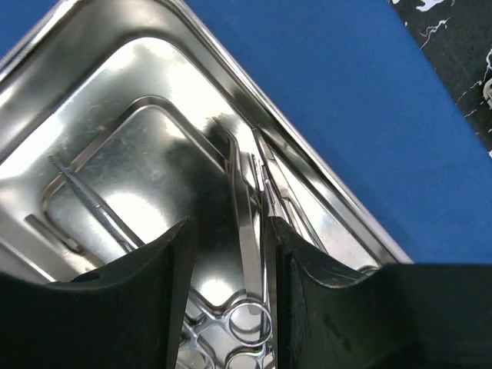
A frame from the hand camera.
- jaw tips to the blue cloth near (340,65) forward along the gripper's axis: 3 in
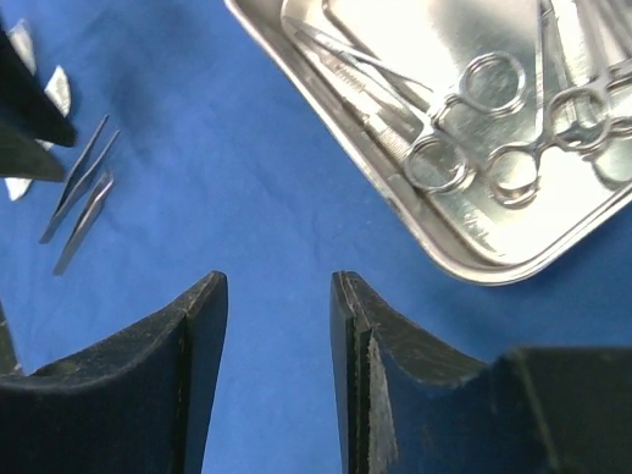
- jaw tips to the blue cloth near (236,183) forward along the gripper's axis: 5 in
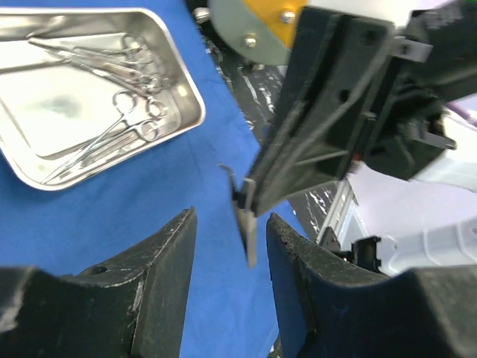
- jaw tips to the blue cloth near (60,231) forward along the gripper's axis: 2 in
